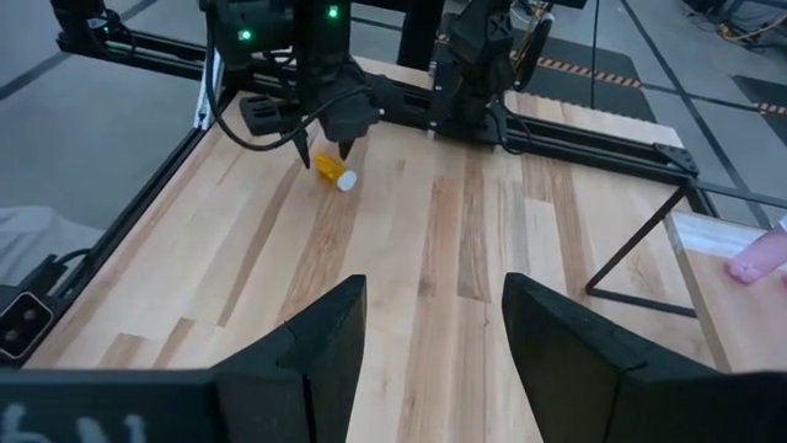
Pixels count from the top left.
How far is it, along the gripper's heading, from the fingertips to the narrow orange bottle? Measure in cm. Use a full sentence. Answer: Along the gripper's pointing direction, the narrow orange bottle lies ahead of the fingertips by 42.2 cm.
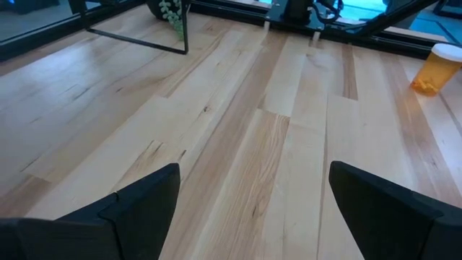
How far is it, along the gripper's heading, from the fingertips to the narrow orange bottle? Measure in cm. Use a full sentence. Answer: Along the gripper's pointing direction, the narrow orange bottle lies ahead of the fingertips by 25.1 cm.
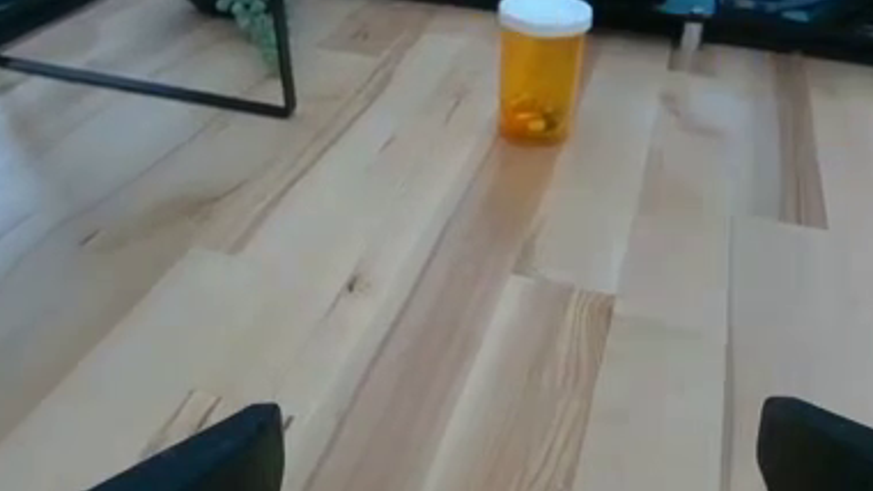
How far is it, along the gripper's heading, from the fingertips to the wide orange medicine bottle at 545,19? Measure in cm. Use a full sentence. Answer: Along the gripper's pointing direction, the wide orange medicine bottle at 545,19 lies ahead of the fingertips by 28.3 cm.
